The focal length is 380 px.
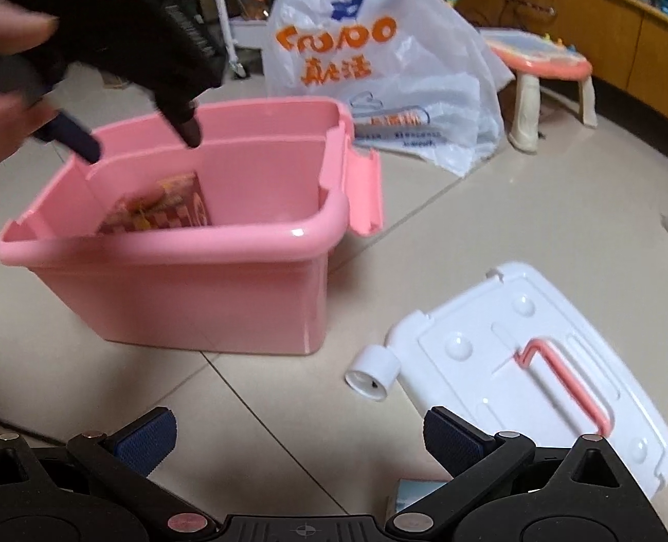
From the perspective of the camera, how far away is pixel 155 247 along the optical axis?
0.636 ft

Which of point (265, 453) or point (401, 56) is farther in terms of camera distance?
point (401, 56)

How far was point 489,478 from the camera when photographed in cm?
6.6

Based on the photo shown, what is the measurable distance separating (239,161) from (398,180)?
0.739 ft

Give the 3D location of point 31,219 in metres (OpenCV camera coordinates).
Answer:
(-0.257, -0.054, 0.253)

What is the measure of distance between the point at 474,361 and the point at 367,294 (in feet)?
0.40

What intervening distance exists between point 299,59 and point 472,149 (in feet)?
0.92

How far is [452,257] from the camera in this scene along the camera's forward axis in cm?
39.9

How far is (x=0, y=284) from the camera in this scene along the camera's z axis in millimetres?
408

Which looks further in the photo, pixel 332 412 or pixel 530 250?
pixel 530 250

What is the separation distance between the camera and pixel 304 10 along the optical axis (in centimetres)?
46.8

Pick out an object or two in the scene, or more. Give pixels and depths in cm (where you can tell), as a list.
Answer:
- bin (176,246): 19.3 cm
- toy stool (546,64): 49.5 cm
- white cylinder (374,370): 27.6 cm
- white lid (551,331): 31.2 cm
- light blue box (415,493)

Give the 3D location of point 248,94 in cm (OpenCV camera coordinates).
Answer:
(-17.3, -38.3, 74.7)

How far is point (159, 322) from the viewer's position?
0.29 m

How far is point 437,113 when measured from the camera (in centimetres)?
49.8

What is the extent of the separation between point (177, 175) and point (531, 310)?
37.4 cm

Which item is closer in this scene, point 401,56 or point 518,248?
point 518,248

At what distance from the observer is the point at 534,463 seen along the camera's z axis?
7.4 cm
